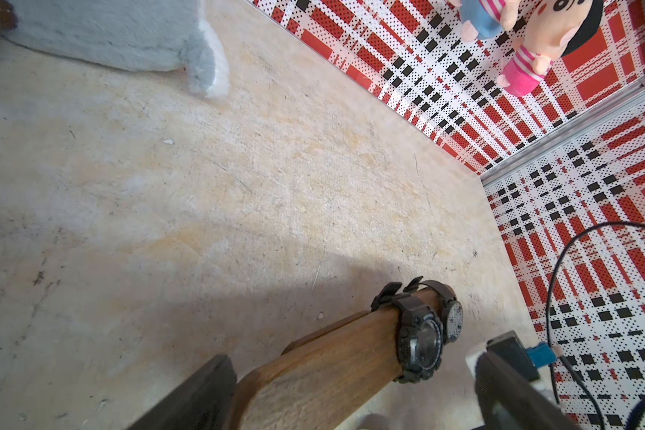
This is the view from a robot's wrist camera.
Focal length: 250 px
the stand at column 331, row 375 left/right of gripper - left
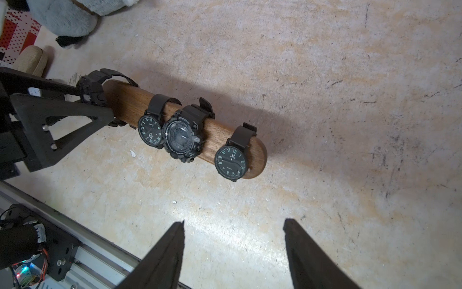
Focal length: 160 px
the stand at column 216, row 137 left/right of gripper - left
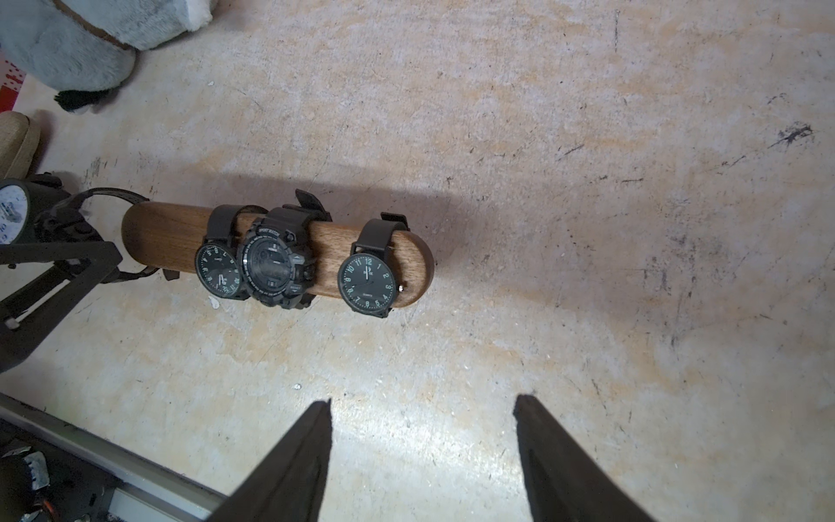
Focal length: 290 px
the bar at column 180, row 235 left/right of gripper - left
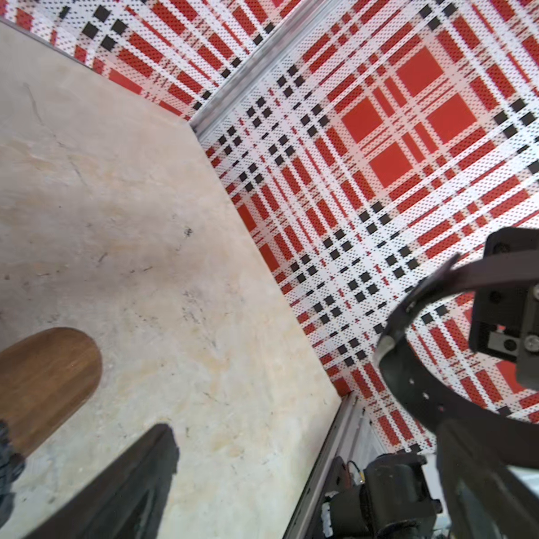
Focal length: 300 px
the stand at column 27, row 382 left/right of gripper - left
